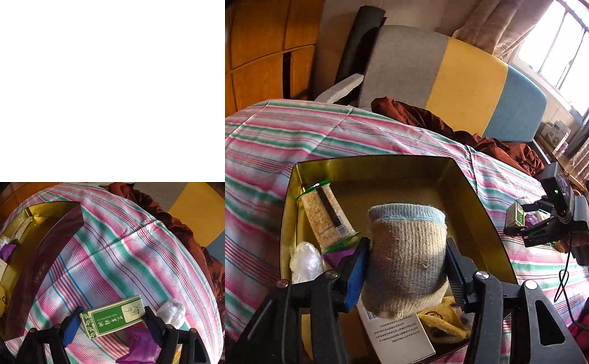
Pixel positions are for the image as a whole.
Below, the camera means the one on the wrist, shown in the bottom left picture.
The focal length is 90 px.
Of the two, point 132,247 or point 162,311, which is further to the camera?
point 132,247

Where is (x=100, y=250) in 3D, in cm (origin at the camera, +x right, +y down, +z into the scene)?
(-2.0, -3.8, 15.3)

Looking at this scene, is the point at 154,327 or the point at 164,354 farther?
the point at 154,327

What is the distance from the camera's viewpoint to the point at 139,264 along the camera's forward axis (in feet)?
0.504

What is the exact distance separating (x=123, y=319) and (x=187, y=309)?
150 millimetres

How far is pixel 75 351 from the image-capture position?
93mm

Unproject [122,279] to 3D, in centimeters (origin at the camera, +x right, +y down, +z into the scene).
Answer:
(1.5, 0.9, 14.2)

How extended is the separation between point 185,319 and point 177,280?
3.22 inches

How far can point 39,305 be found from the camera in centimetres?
10.9

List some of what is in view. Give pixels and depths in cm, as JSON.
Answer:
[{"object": "white wad", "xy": [172, 314], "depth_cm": 9.3}, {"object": "purple sachet", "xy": [139, 347], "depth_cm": 8.2}]

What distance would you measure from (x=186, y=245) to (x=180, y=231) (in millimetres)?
41

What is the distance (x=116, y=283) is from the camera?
0.455 ft

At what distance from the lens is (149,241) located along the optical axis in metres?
0.180

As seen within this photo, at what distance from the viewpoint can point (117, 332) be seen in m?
0.112

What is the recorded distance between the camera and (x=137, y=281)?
14.1 cm

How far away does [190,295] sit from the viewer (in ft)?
0.475

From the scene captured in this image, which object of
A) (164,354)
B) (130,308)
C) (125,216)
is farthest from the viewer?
(125,216)

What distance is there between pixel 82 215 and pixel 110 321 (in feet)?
0.596
